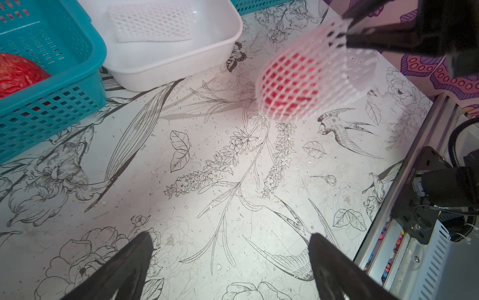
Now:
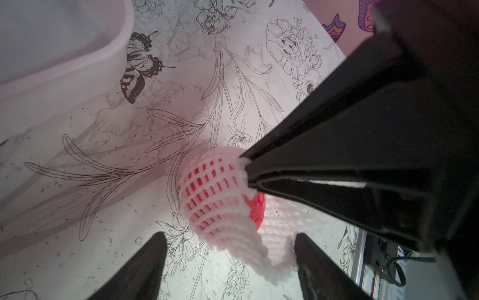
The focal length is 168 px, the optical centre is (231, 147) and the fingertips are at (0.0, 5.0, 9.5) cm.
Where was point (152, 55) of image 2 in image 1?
[241, 51]
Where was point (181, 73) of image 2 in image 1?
[255, 61]
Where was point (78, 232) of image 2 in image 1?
[203, 119]
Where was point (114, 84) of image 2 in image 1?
[224, 62]
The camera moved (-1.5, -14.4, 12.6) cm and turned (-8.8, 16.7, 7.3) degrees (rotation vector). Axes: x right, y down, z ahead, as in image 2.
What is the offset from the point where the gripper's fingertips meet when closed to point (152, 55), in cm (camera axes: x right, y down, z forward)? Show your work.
In image 1: (241, 51)
Lens distortion: small, but non-square pixels can throw off triangulation
Estimated depth ≈ 19.4 cm
Right of the camera ≈ -9.2 cm
Down from the camera ≈ -9.9 cm
From the fingertips = (right, down, depth) - fingertips = (-9.2, -9.9, 19.4) - (0.0, 5.0, 9.5) = (-9.2, -14.9, 9.9) cm
Would the fingertips close on that exact spot? no
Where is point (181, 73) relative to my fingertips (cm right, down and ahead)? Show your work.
In image 1: (255, 61)
Lens distortion: small, but non-square pixels can throw off triangulation
Estimated depth ≈ 20.5 cm
Right of the camera ≈ -6.1 cm
Down from the camera ≈ -8.5 cm
From the fingertips = (right, down, depth) - fingertips = (-6.1, -8.5, 20.5) - (0.0, 5.0, 9.5) = (-6.1, -13.5, 11.0) cm
Would the fingertips close on that exact spot? no
